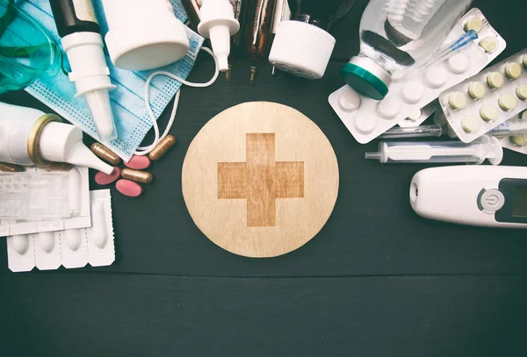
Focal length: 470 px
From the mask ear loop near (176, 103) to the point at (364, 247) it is 164 millimeters.
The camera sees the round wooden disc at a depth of 314 millimeters.
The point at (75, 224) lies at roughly 316 millimeters from the camera.
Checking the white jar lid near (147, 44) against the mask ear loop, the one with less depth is the white jar lid.
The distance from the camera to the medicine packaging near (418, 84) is 307 millimeters.
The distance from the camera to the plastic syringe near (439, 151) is 314 millimeters.
